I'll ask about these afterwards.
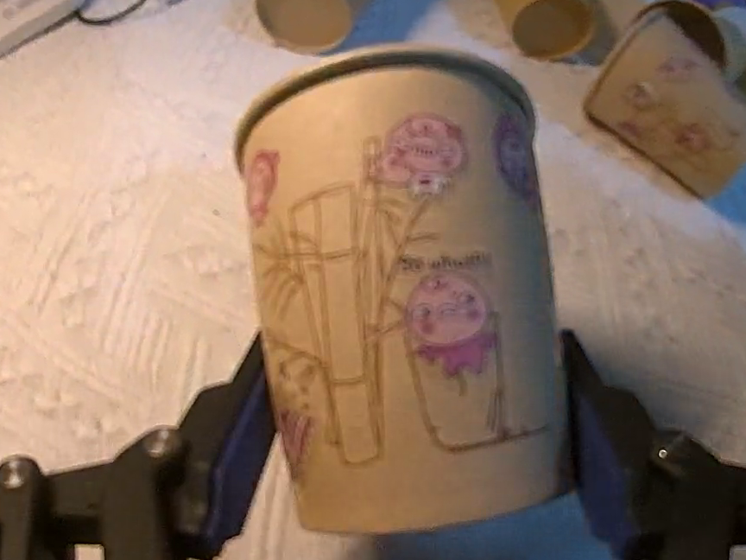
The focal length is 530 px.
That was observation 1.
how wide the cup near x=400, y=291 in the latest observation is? Best guess: 5.5 centimetres.
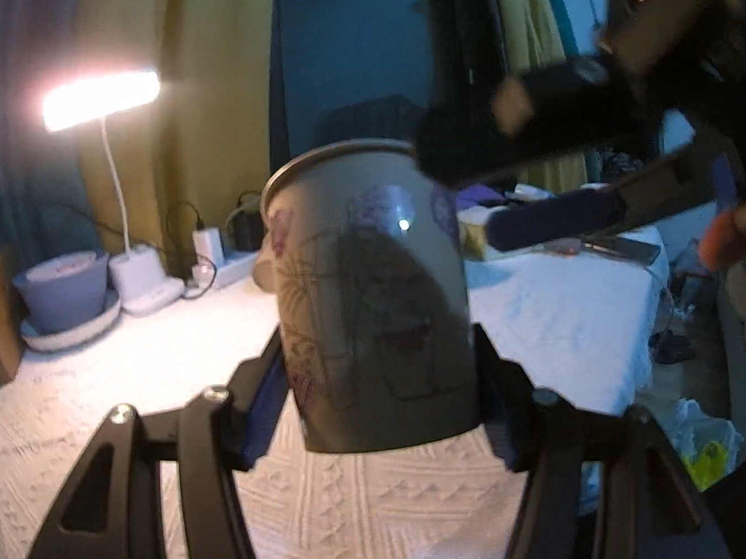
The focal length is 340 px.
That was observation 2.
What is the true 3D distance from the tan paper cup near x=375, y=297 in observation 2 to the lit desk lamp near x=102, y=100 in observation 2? Around 40.1 centimetres.
